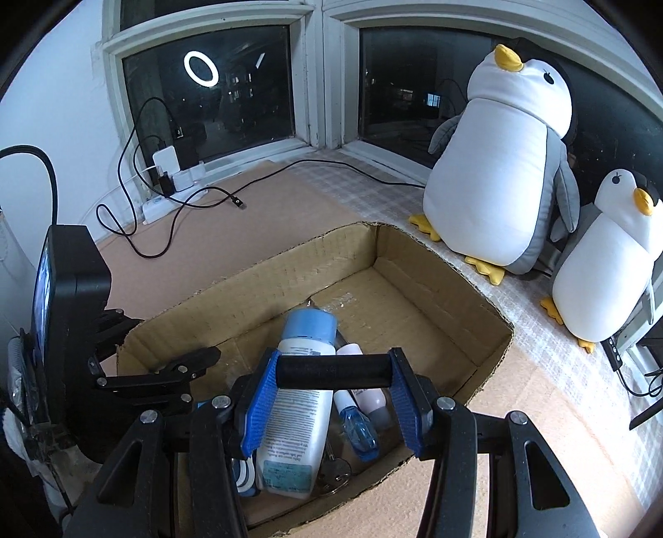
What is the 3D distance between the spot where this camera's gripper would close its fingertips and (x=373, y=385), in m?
0.029

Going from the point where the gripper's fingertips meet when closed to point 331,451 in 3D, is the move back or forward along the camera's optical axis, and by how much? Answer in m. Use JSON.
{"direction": "forward", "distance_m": 0.024}

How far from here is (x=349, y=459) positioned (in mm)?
152

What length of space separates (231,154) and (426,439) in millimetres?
602

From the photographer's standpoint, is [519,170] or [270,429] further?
[519,170]

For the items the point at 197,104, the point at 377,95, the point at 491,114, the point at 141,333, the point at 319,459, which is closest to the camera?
the point at 319,459

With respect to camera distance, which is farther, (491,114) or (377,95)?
(377,95)

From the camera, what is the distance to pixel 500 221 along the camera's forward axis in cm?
22.4

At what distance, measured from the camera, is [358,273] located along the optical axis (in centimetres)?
26.8

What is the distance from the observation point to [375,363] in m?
0.106

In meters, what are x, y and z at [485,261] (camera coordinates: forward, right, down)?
(0.278, 0.190, -0.033)

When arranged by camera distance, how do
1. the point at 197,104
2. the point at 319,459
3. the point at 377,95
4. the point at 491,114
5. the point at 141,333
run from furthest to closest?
the point at 377,95
the point at 197,104
the point at 491,114
the point at 141,333
the point at 319,459

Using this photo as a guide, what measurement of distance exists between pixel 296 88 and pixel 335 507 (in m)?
0.674

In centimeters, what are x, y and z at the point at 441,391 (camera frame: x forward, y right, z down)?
(18.0, 8.7, 8.3)

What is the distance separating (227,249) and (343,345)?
0.200 metres

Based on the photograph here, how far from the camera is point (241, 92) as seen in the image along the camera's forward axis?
0.405 metres

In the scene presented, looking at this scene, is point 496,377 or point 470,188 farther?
point 470,188

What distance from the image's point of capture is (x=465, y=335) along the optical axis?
19.7cm

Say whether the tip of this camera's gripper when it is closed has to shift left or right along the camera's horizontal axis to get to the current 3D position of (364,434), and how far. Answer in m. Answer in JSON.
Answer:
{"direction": "right", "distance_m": 0.019}

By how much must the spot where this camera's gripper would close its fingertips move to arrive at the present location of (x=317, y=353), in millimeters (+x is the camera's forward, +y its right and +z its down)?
(50, -12, 11)

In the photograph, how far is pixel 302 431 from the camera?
14.3 centimetres

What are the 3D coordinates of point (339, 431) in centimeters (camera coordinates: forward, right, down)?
(16.4, 0.5, 10.3)

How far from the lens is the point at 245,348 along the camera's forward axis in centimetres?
21.2

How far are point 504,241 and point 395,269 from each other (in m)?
0.132

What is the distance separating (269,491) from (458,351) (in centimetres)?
18.7

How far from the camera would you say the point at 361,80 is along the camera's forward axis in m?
0.425

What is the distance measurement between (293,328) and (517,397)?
0.697ft
